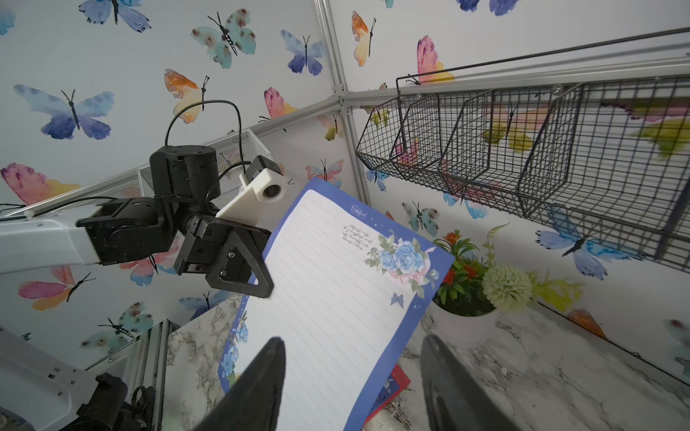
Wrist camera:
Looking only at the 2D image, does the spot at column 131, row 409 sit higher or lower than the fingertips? lower
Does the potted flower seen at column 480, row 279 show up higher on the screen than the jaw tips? yes
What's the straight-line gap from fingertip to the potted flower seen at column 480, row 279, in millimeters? approx. 368 millimeters
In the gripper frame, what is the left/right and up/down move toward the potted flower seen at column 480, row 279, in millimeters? 213 millimeters right; 174 millimeters down
